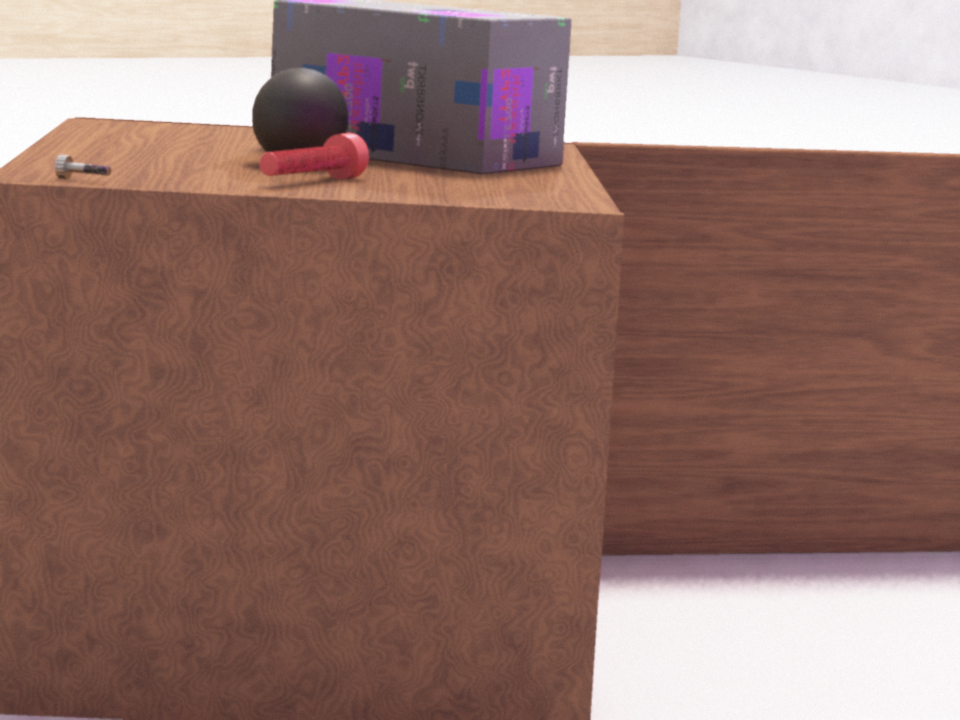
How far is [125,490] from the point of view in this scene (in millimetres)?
1032

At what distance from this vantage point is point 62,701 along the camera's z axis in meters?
1.05

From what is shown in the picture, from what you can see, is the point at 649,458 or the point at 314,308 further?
the point at 649,458

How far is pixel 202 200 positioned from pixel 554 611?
22.0 cm

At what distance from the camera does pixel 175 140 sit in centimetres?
120.5

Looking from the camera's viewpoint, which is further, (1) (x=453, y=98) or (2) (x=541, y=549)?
(1) (x=453, y=98)

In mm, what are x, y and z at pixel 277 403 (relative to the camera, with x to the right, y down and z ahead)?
(-81, 17, 1028)

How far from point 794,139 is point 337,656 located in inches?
110.57

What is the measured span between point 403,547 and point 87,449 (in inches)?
5.24

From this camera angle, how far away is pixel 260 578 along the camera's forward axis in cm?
104.1

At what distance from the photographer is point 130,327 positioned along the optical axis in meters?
1.02

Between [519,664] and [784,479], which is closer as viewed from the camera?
[519,664]

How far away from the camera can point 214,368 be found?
1024mm

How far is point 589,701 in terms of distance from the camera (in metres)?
1.05

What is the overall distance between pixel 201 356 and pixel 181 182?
0.08 meters

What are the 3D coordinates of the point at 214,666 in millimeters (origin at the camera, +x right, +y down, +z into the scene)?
(-108, 125, 1047)

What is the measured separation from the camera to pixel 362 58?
1.16m
